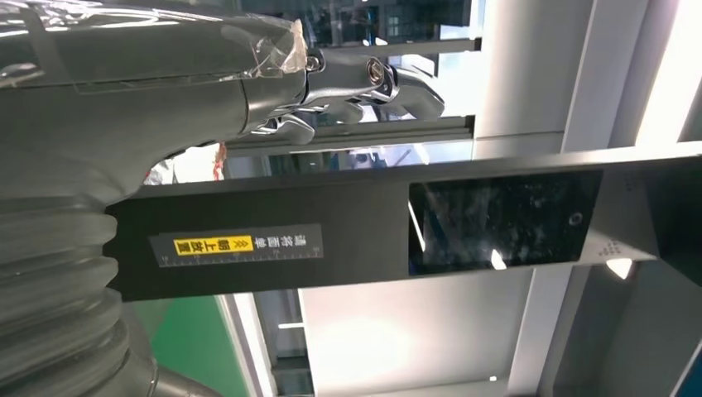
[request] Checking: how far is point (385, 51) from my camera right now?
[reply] From where the picture was taken, point (385, 51) is about 2.15 metres away.
